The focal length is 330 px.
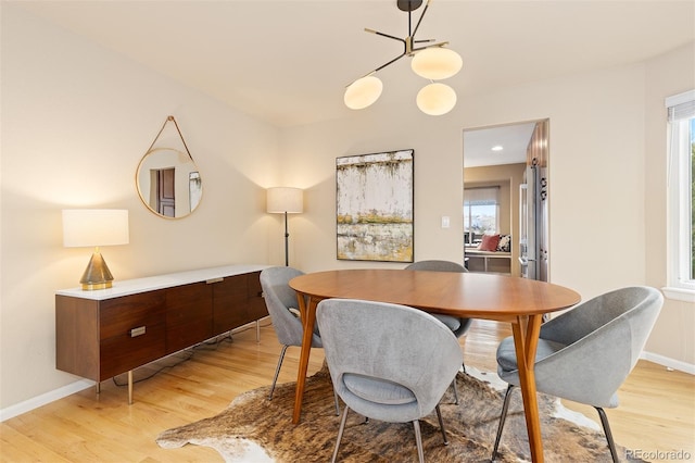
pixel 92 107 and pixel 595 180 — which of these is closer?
pixel 92 107

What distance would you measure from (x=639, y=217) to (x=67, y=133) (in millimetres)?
4427

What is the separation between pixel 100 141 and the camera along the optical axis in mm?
2445

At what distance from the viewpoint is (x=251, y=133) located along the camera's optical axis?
13.0 feet

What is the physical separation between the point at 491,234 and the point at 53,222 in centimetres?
876

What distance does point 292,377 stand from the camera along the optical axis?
2432mm

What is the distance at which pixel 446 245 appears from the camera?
3.53 meters

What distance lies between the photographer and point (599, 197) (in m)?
2.91

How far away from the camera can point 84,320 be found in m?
2.02

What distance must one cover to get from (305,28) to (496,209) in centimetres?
765

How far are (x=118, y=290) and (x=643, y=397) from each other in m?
3.43

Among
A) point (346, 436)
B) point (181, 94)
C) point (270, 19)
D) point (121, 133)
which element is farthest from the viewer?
point (181, 94)

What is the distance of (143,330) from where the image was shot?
2197mm

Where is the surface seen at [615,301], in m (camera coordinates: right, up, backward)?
(1.27, -0.33, -1.58)

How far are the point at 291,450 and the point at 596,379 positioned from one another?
137cm

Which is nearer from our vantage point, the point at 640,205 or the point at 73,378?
the point at 73,378

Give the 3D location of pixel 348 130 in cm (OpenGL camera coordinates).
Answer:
(1, 121, -401)

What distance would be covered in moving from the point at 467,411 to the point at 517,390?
17.7 inches

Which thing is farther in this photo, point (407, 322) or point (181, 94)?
point (181, 94)

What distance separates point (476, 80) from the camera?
10.0 ft

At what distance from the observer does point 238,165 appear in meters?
3.76

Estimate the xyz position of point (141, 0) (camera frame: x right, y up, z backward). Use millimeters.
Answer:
(-1231, 1381, -1988)

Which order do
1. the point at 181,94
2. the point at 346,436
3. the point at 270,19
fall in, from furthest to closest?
the point at 181,94 → the point at 270,19 → the point at 346,436
